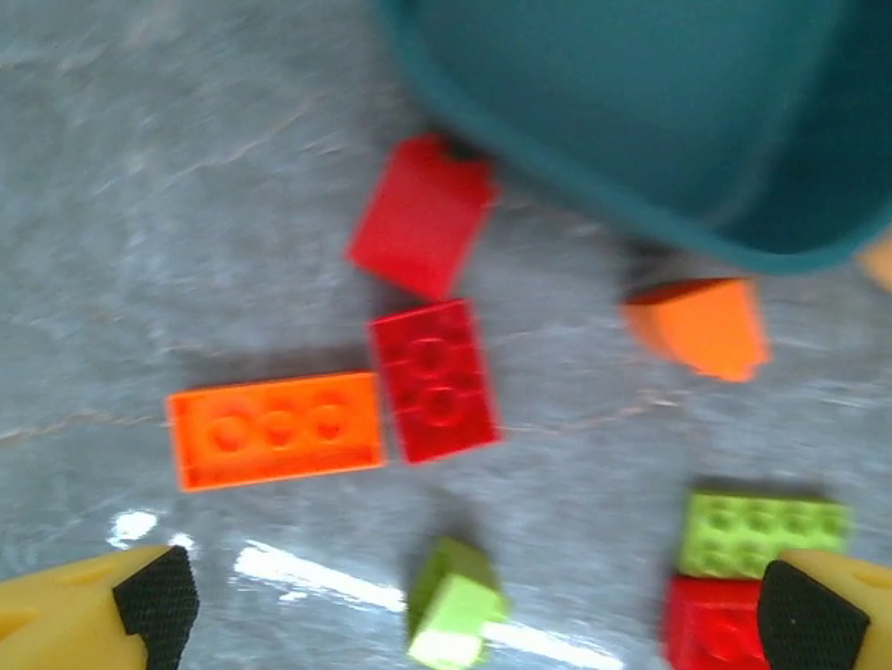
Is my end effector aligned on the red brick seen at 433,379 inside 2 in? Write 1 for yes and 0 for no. 1
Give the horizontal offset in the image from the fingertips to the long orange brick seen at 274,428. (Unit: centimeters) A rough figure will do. 7 cm left
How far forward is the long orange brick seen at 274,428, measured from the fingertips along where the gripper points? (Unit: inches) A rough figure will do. 4 in
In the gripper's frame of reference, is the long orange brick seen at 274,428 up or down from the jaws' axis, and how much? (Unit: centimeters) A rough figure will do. 3 cm down
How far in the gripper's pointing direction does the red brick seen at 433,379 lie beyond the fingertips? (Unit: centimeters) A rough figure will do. 10 cm
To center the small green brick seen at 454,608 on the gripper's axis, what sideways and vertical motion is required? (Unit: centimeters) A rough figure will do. 1 cm left and 8 cm down
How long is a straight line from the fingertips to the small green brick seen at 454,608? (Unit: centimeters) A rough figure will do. 10 cm
